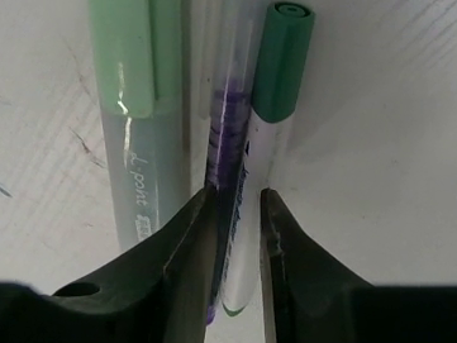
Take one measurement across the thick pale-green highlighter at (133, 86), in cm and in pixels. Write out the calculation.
True size ~ 2.4 cm
Endpoints: (98, 91), (186, 80)
Apparent size = sqrt((186 - 98)**2 + (91 - 80)**2) = 89 px
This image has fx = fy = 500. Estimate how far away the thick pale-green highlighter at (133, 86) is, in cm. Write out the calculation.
Depth = focal length * true size / apparent size = 500 * 2.4 / 89 = 13.5 cm
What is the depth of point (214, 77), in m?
0.137
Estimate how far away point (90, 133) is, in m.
0.161
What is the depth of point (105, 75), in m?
0.129
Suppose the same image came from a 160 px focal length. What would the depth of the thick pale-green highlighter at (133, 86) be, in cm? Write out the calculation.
Depth = focal length * true size / apparent size = 160 * 2.4 / 89 = 4.3 cm
